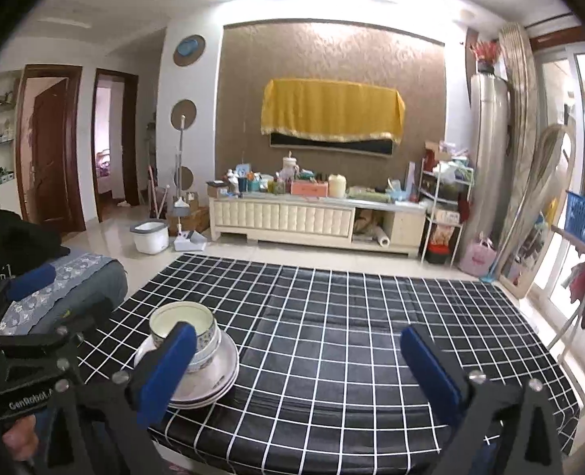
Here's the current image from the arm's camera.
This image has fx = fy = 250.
The photo places the bowls at (177, 313) at a depth of 0.34 metres.
Between point (275, 112) and point (254, 301), the nearer to the camera turns out to be point (254, 301).
Point (226, 417) lies at roughly 0.28 metres from the camera.
The estimated depth of point (252, 92) from the camera is 1.88 metres.
In camera coordinates, point (442, 232) has a depth of 1.70 metres.
